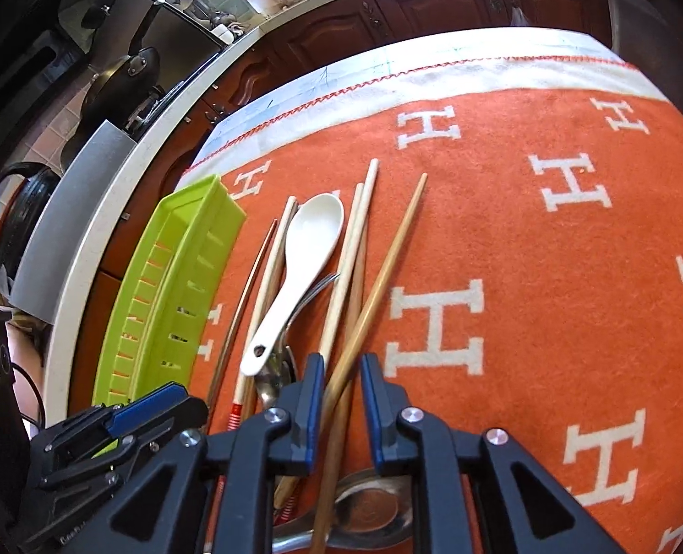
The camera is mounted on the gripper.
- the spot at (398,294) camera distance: 13.7 cm
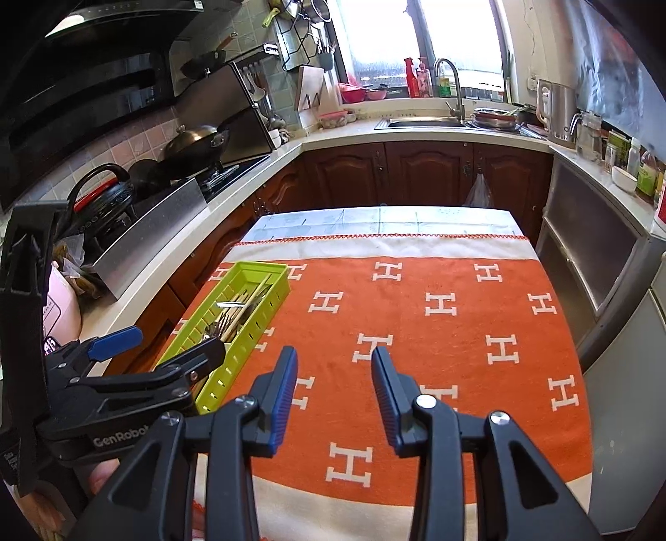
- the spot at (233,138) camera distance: 90.4 cm
